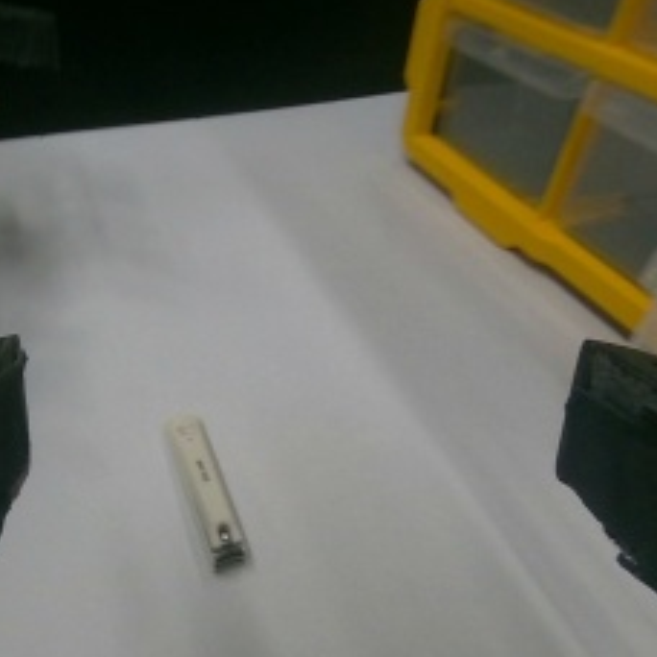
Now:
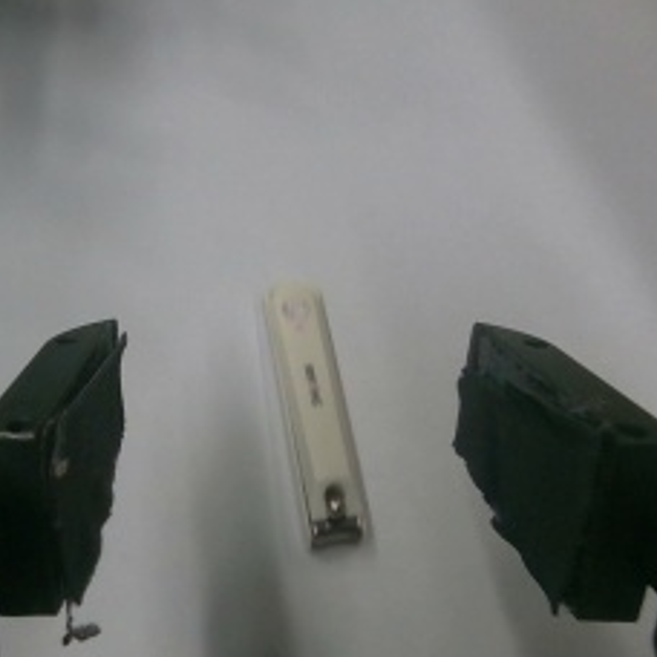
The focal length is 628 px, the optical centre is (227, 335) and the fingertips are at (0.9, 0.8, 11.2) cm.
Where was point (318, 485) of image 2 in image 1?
[212, 525]
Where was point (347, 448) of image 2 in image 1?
[228, 504]
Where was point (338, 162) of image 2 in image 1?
[204, 337]
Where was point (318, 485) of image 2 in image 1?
[213, 525]
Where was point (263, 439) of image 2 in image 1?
[175, 510]
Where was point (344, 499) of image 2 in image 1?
[230, 533]
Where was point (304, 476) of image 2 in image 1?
[202, 522]
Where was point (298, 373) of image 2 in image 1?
[192, 465]
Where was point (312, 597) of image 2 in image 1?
[216, 604]
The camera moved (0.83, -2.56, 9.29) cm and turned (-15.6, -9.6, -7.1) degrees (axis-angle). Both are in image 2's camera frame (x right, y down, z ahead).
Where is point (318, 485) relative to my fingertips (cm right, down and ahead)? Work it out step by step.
Match in image 1: (212, 525)
Lens distortion: small
Without the rotation = (212, 525) rotated by (15.6, 9.6, 7.1) degrees = (304, 353)
Shift in y = 353 - 485 = -132 px
Pixels from centre = 353 - 335 = 18 px
Depth = (focal length × move down - pixels from centre × move ahead) / shift = (628 × (-2.56) - 18 × 9.29) / (-132) = (-1607.68 - 167.22) / (-132) = -1774.9 / (-132) = 13.4 cm
Right of the camera = (x - centre x) × depth / focal length = (318 - 227) × 13.4 / 628 = 1.9 cm
Down from the camera = (y - centre y) × depth / focal length = (485 - 335) × 13.4 / 628 = 3.2 cm
From the fingertips = (right, down, depth) - fingertips = (1.9, 3.2, 13.4) - (0.9, 0.8, 11.2) = (1.0, 2.4, 2.2) cm
Between the fingers? no
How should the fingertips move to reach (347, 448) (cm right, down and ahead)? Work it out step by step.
Match in image 1: (228, 504)
Lens distortion: small
Without the rotation = (228, 504) rotated by (15.6, 9.6, 7.1) degrees = (323, 335)
Shift in y = 335 - 448 = -113 px
Pixels from centre = 335 - 335 = 0 px
Depth = (focal length × move down - pixels from centre × move ahead) / shift = (628 × (-2.56) - 0 × 9.29) / (-113) = (-1607.68 - 0) / (-113) = -1607.68 / (-113) = 14.2 cm
Right of the camera = (x - centre x) × depth / focal length = (347 - 227) × 14.2 / 628 = 2.7 cm
Down from the camera = (y - centre y) × depth / focal length = (448 - 335) × 14.2 / 628 = 2.6 cm
From the fingertips = (right, down, depth) - fingertips = (2.7, 2.6, 14.2) - (0.9, 0.8, 11.2) = (1.8, 1.8, 3.0) cm
Between the fingers? no
